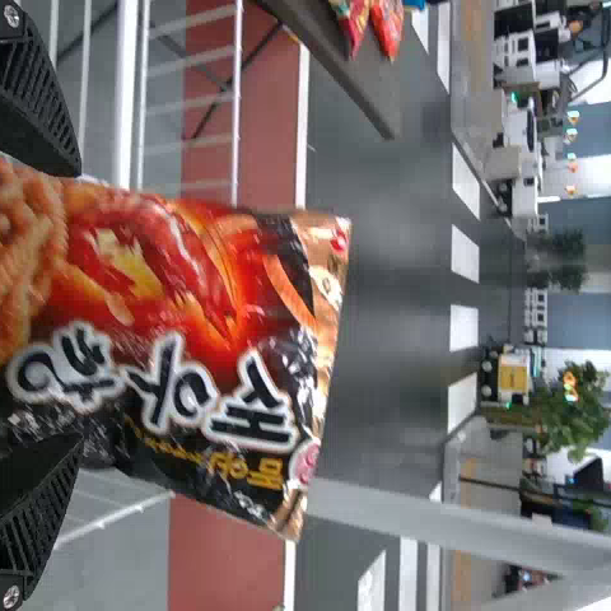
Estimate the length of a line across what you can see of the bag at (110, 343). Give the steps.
Actual size ≈ 13.3 cm
Edges: (91, 463), (135, 192)
Apparent size = √((135 - 91)² + (463 - 192)²) = 275 px
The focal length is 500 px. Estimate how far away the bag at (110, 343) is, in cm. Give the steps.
Depth = focal length × actual size / apparent size = 500 × 13.3 / 275 = 24.2 cm
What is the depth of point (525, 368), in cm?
638.1
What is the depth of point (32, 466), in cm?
13.4
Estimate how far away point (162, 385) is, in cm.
23.4
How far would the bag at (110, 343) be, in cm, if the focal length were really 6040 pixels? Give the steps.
Depth = focal length × actual size / apparent size = 6040 × 13.3 / 275 = 292.1 cm
